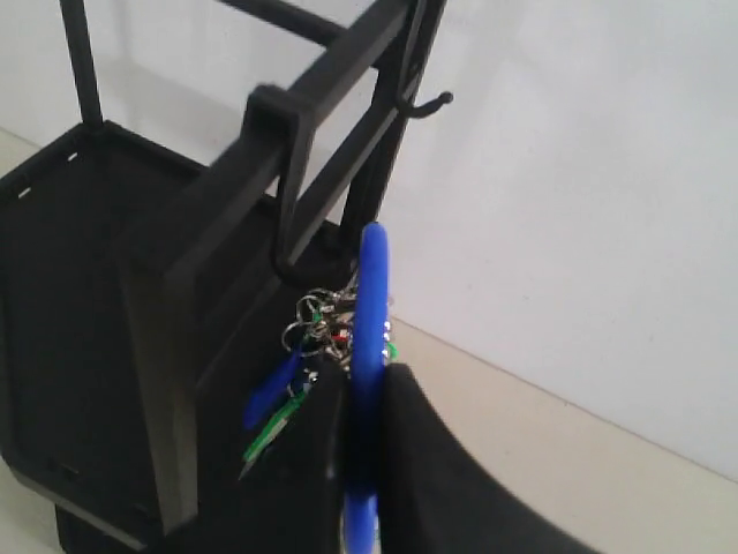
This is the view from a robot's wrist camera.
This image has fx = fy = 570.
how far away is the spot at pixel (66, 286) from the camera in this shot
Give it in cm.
roughly 34.8 centimetres
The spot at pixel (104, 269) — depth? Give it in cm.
roughly 36.1 centimetres
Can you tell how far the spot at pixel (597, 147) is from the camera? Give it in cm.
roughly 39.0 centimetres
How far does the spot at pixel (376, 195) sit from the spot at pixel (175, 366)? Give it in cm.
roughly 23.9 centimetres
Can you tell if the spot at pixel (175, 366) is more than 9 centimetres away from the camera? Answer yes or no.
yes
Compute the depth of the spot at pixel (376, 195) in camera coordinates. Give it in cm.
roughly 36.2 centimetres
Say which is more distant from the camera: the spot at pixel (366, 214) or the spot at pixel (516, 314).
the spot at pixel (516, 314)
